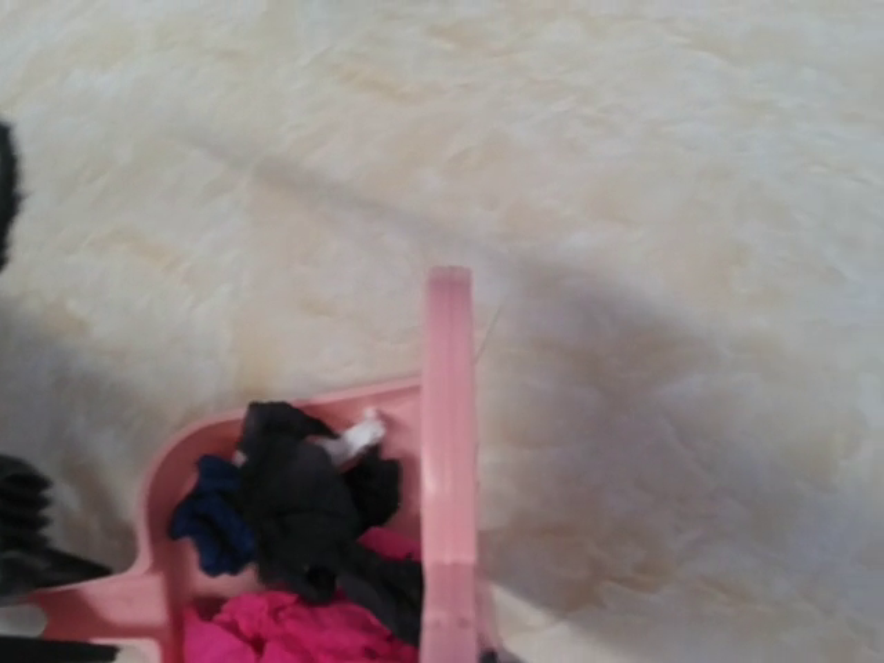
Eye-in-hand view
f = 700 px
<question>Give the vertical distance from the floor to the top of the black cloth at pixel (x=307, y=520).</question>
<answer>Its top is 40 mm up.</answer>
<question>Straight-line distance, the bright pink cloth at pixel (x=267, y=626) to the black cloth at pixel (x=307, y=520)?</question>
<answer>Close to 41 mm.</answer>
